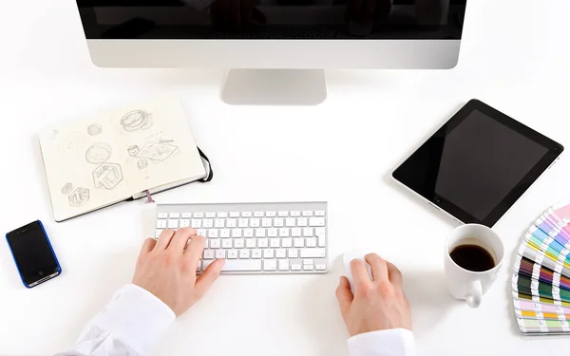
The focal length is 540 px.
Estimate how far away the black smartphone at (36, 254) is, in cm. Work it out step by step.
Edges: (21, 226), (44, 282)
Physical span across the line of sight ~ 9.3 cm
Apparent span = sqrt((44 - 21)**2 + (282 - 226)**2) = 61 px
Depth = focal length * physical span / apparent span = 540 * 9.3 / 61 = 82.3 cm
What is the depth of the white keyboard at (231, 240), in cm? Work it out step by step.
Edges: (155, 235), (327, 235)
Physical span across the line of sight ~ 26.4 cm
Apparent span = 327 - 155 = 172 px
Depth = focal length * physical span / apparent span = 540 * 26.4 / 172 = 82.9 cm
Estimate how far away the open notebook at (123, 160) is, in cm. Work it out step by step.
Edges: (46, 179), (192, 134)
Physical span across the line of sight ~ 26.1 cm
Apparent span = sqrt((192 - 46)**2 + (179 - 134)**2) = 153 px
Depth = focal length * physical span / apparent span = 540 * 26.1 / 153 = 92.1 cm
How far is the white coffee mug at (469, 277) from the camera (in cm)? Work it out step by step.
Edges: (474, 223), (474, 307)
Physical span across the line of sight ~ 11.2 cm
Apparent span = 307 - 223 = 84 px
Depth = focal length * physical span / apparent span = 540 * 11.2 / 84 = 72.0 cm
